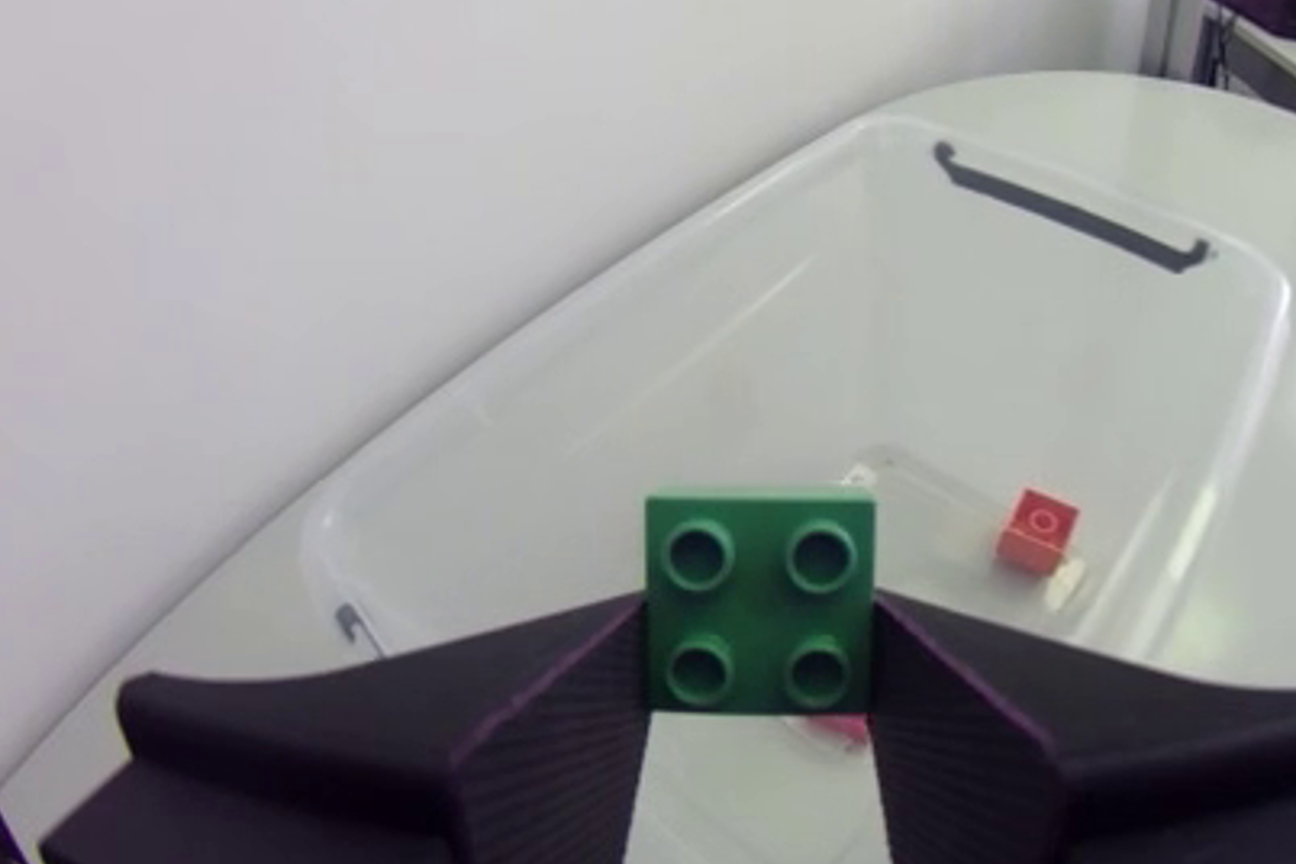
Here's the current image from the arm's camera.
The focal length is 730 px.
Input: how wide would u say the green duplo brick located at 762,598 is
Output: 3.2 cm
